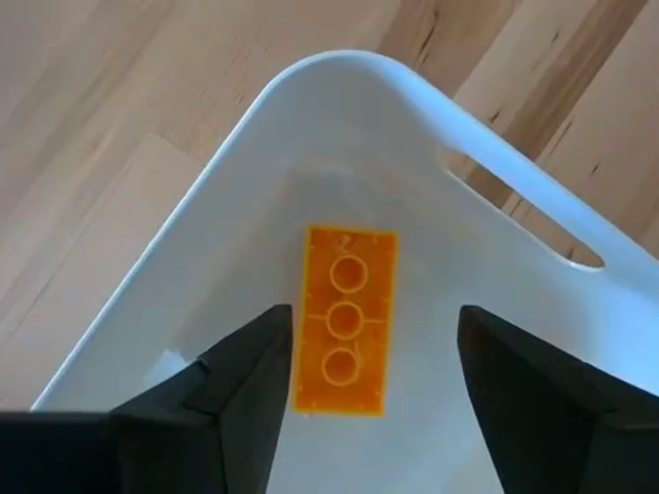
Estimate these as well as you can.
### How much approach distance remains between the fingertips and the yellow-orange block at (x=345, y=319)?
approximately 0.031 m

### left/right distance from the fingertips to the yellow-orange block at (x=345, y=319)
left: 0.009 m

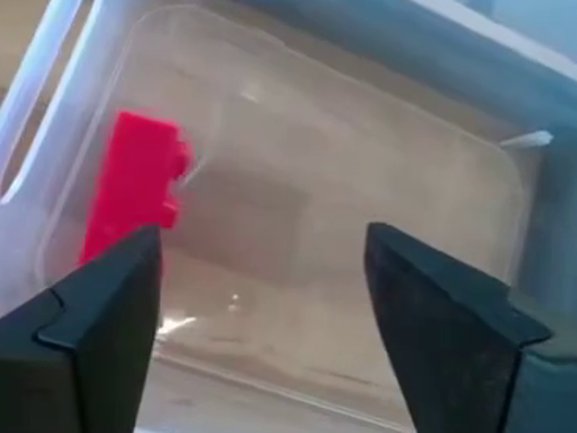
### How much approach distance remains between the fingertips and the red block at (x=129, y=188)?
approximately 0.034 m

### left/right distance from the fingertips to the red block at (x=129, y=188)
left: 0.036 m

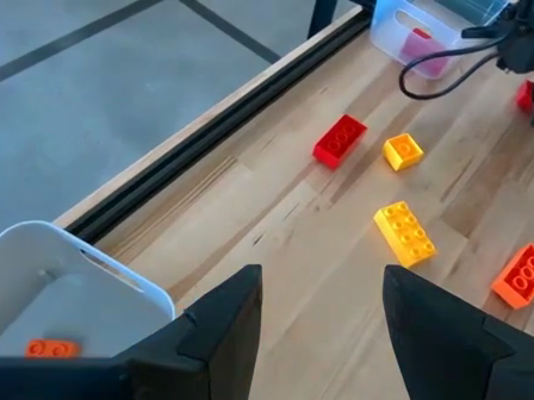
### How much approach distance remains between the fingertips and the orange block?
approximately 0.144 m

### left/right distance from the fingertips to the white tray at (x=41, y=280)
left: 0.221 m

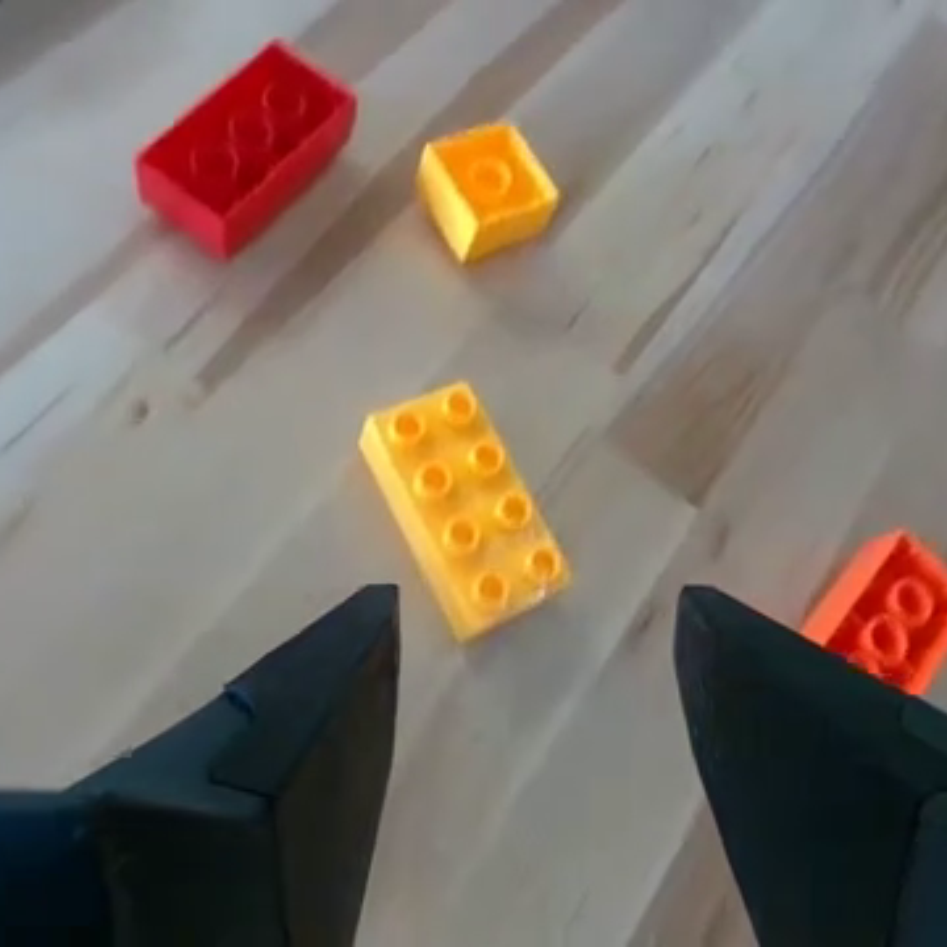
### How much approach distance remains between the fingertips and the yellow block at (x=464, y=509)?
approximately 0.116 m

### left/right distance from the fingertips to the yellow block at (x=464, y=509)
left: 0.013 m

